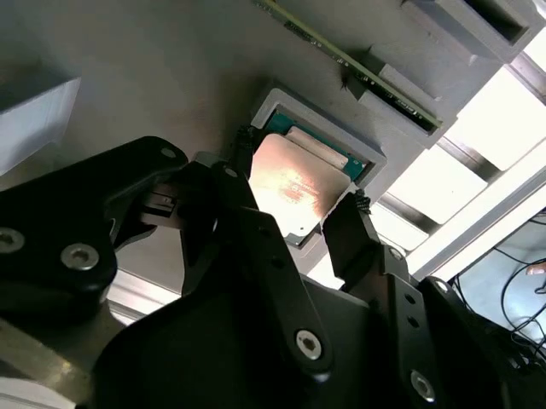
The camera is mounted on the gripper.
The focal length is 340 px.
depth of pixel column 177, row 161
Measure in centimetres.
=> I'd estimate 10.4 centimetres.
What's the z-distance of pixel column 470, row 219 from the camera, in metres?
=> Looks like 0.183 metres.
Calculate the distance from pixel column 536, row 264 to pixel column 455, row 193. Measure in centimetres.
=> Roughly 128.9 centimetres in a straight line.
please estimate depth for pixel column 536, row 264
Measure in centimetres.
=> Estimated at 114.9 centimetres.
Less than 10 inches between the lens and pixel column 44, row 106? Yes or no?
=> yes
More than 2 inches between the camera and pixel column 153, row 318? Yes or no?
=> yes
